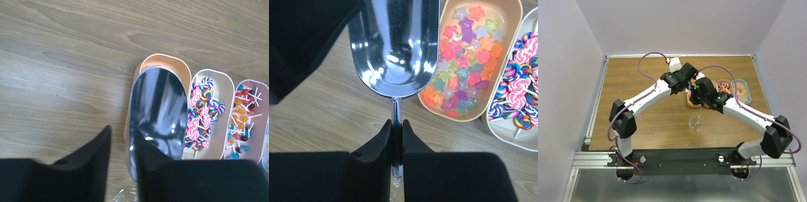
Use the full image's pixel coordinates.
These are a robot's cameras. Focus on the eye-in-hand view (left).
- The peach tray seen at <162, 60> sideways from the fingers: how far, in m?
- Right 0.072m
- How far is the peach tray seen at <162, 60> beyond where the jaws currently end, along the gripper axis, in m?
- 0.201m
